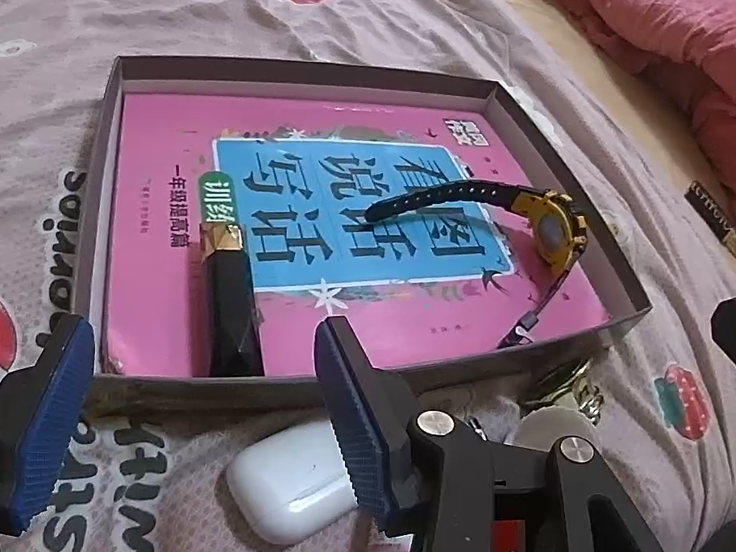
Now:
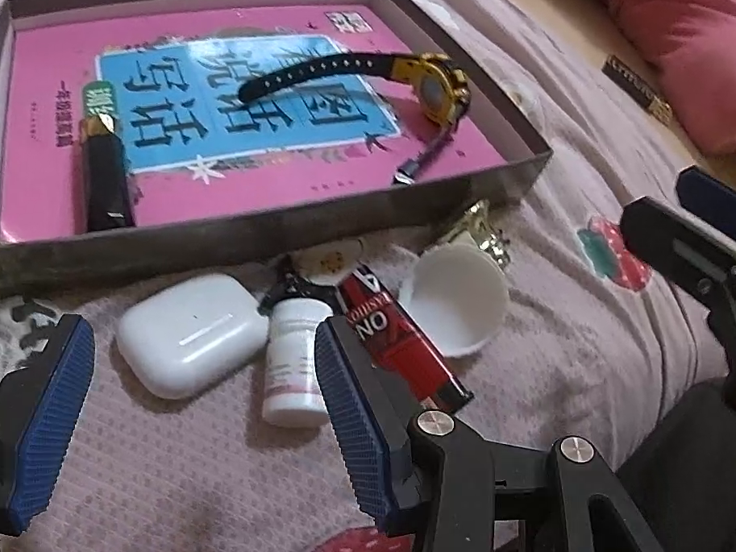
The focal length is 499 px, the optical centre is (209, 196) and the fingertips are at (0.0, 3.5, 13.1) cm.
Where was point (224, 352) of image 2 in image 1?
[335, 502]
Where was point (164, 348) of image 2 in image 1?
[276, 493]
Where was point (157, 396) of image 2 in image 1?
[263, 540]
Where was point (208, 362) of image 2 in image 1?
[319, 511]
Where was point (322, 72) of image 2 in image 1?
[448, 196]
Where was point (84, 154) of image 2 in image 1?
[208, 268]
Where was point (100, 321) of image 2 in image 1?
[210, 455]
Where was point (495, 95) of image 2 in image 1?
[604, 238]
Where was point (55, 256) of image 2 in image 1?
[175, 390]
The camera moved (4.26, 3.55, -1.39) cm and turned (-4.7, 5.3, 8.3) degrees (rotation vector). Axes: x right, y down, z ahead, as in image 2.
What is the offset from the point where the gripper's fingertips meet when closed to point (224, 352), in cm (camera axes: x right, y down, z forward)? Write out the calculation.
In image 1: (335, 502)
Lens distortion: too large to triangulate
Estimated depth ≈ 18.4 cm
Right of the camera ≈ 0.6 cm
Down from the camera ≈ 5.9 cm
From the fingertips = (right, down, depth) - fingertips = (0.6, 5.9, 18.4) - (0.0, 3.5, 13.1) = (0.6, 2.4, 5.3) cm
Would closing now pinch that exact spot? no
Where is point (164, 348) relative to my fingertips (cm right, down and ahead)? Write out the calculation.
In image 1: (276, 493)
Lens distortion: too large to triangulate
Estimated depth ≈ 18.1 cm
Right of the camera ≈ -1.7 cm
Down from the camera ≈ 5.7 cm
From the fingertips = (right, down, depth) - fingertips = (-1.7, 5.7, 18.1) - (0.0, 3.5, 13.1) = (-1.7, 2.2, 5.0) cm
Would closing now pinch that exact spot? no
